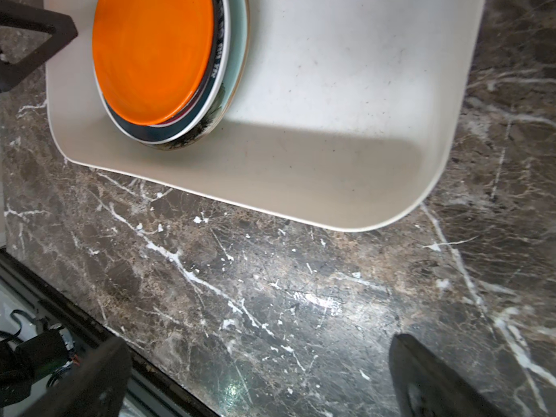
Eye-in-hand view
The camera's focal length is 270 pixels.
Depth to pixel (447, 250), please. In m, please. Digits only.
0.210
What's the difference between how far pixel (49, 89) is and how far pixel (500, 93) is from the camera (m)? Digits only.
0.083
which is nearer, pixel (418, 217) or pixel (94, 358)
pixel (94, 358)
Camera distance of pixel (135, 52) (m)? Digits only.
0.261
